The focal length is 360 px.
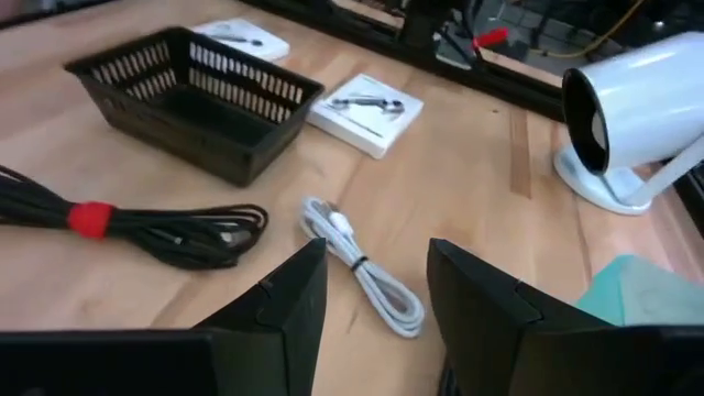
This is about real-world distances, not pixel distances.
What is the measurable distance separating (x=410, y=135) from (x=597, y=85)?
0.562 feet

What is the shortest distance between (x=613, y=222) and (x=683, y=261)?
0.066m

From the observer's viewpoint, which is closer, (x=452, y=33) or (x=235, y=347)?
(x=235, y=347)

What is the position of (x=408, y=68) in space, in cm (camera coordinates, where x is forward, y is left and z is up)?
(49.7, -8.1, 17.7)

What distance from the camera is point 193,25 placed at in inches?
17.62

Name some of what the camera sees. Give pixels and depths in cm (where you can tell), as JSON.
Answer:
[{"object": "short white cable", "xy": [361, 264]}, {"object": "red band", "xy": [90, 219]}, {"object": "black slotted plastic bin", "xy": [194, 98], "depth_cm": 33.4}]

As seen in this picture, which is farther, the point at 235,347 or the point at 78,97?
the point at 78,97

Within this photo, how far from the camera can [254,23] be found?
495mm

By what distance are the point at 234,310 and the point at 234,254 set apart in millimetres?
163

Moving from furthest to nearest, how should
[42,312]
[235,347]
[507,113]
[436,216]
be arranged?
1. [507,113]
2. [436,216]
3. [42,312]
4. [235,347]

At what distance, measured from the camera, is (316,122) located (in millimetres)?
350

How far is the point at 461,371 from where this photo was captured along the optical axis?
0.082 meters

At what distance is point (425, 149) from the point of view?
366 millimetres

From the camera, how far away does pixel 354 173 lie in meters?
0.315

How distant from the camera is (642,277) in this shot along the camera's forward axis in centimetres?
21.4

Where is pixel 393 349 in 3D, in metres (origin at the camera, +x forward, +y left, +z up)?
(0.211, -0.025, -0.090)

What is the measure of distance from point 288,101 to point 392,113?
11.3 cm

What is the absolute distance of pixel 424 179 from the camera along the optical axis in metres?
0.330
